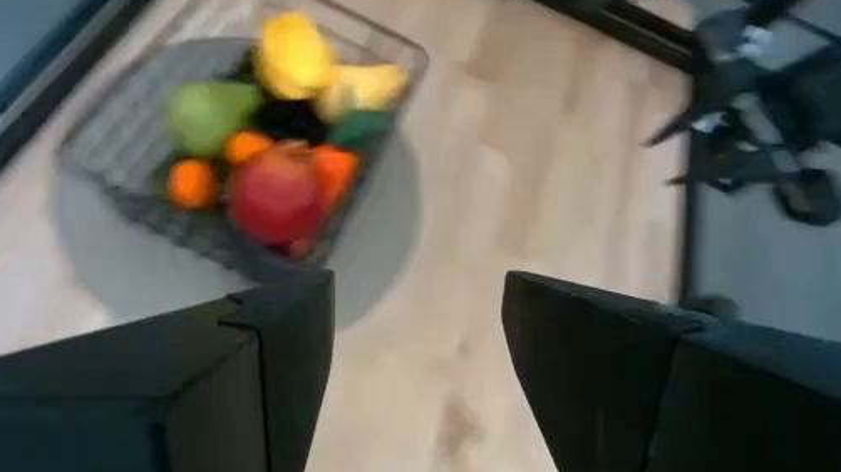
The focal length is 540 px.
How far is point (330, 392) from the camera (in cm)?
50.8
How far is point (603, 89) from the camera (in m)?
0.848
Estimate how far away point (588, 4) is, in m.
0.837
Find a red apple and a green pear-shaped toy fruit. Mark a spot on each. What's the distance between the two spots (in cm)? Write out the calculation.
Red apple: pixel (275, 191), depth ≈ 44.7 cm
Green pear-shaped toy fruit: pixel (211, 106), depth ≈ 50.5 cm
Gap across the image ≈ 10.7 cm
Depth gap = 50.5 - 44.7 = 5.8 cm
Straight-line distance = sqrt(gap across the image^2 + depth gap^2) = sqrt(10.7^2 + 5.8^2) = 12.2 cm
